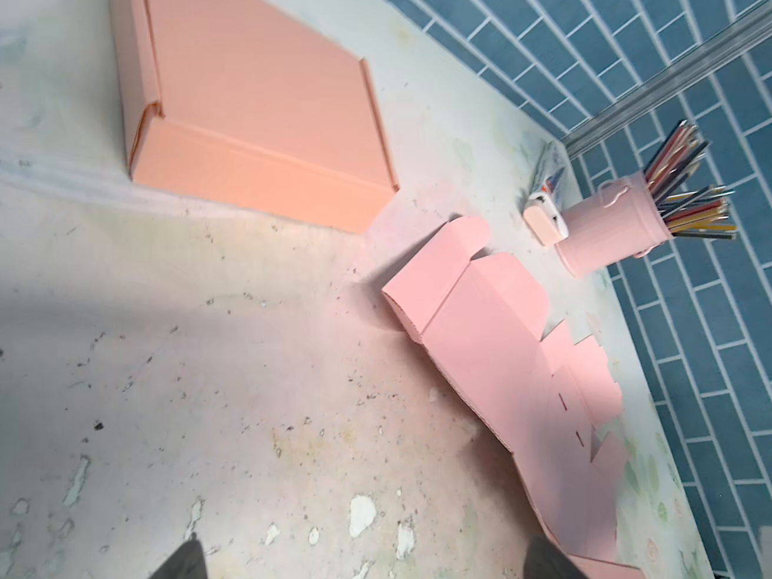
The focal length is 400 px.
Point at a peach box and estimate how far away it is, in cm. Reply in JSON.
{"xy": [249, 104], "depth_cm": 20.1}
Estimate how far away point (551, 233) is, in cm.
50.7
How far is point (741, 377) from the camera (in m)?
0.61
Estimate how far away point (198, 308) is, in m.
0.20
